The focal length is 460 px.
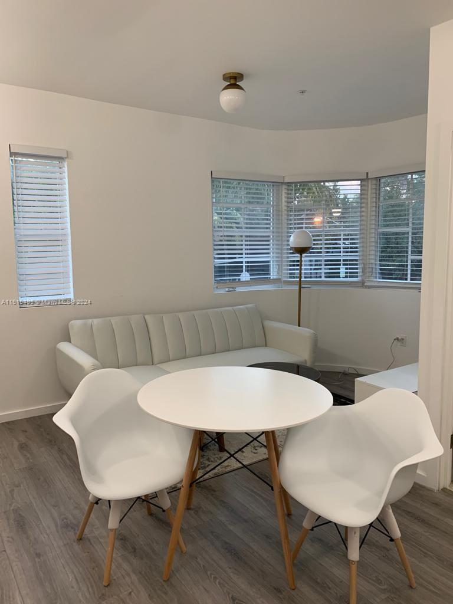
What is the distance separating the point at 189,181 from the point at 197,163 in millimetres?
192

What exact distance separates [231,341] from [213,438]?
1.24 meters

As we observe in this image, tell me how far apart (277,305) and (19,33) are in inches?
130

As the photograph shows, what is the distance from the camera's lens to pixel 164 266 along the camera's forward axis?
4242mm

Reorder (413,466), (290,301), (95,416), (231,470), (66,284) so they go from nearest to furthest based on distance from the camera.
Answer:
(413,466), (95,416), (231,470), (66,284), (290,301)

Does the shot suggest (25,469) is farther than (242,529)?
Yes

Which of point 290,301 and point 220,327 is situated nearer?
point 220,327

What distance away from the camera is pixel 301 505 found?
246cm

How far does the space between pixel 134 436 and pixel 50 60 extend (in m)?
2.47

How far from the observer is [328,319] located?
4969 mm

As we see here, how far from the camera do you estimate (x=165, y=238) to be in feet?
13.9

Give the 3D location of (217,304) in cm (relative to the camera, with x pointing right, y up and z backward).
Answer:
(-9, -3, -458)

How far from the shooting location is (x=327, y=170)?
4.79 metres

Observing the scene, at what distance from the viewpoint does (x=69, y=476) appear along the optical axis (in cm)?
278

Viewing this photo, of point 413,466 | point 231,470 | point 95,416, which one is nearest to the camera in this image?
point 413,466

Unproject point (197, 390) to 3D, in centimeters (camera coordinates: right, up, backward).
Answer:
(-14, -42, -214)

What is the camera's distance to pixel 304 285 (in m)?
5.04

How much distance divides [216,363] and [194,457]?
5.83 feet

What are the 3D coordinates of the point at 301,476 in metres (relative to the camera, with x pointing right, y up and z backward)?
(0.31, -0.73, -1.89)

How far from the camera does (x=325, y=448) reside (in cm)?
202

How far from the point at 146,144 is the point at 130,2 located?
1785 mm

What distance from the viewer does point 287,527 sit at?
225cm

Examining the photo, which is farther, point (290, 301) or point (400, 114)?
point (290, 301)
